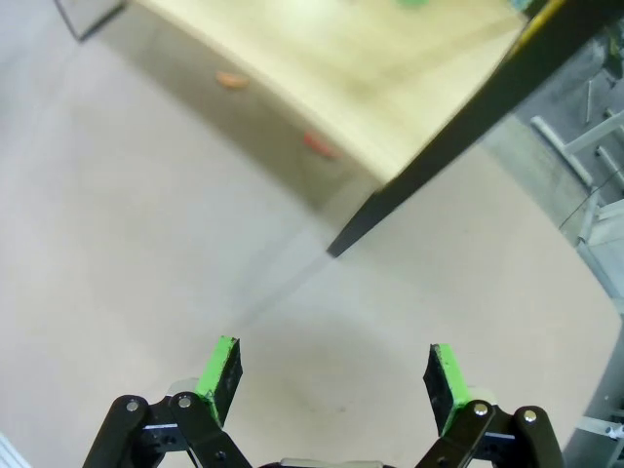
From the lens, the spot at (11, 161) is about 32.4 cm away.
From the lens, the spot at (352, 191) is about 30.3 cm away.
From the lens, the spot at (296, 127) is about 31.6 cm away.
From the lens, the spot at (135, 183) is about 31.1 cm away.
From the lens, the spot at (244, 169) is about 31.0 cm away.
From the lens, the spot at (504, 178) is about 30.4 cm away.
